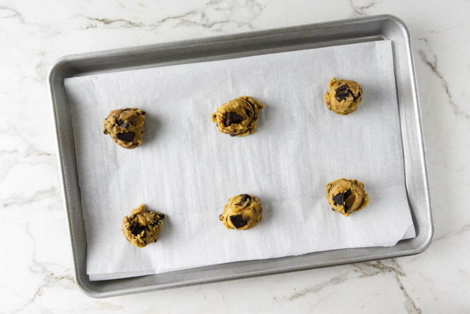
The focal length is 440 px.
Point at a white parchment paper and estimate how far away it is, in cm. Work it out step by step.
Location: (241, 163)
Edges: (79, 179), (400, 139)
Apparent size = √((400 - 79)² + (179 - 139)²) = 323 px
Physical size ≈ 37.5 cm
Distance = focal length × physical size / apparent size = 440 × 37.5 / 323 = 51.1 cm
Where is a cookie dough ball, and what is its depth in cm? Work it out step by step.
Location: (237, 116)
Edges: (217, 124), (265, 105)
Apparent size = √((265 - 217)² + (124 - 105)²) = 52 px
Physical size ≈ 5.8 cm
Distance = focal length × physical size / apparent size = 440 × 5.8 / 52 = 49.1 cm
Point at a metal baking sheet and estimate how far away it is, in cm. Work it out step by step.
Location: (234, 52)
Edges: (59, 168), (417, 117)
Apparent size = √((417 - 59)² + (168 - 117)²) = 362 px
Physical size ≈ 41.6 cm
Distance = focal length × physical size / apparent size = 440 × 41.6 / 362 = 50.6 cm
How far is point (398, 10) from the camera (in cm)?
52.7
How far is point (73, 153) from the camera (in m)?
0.52
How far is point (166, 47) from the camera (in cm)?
50.4
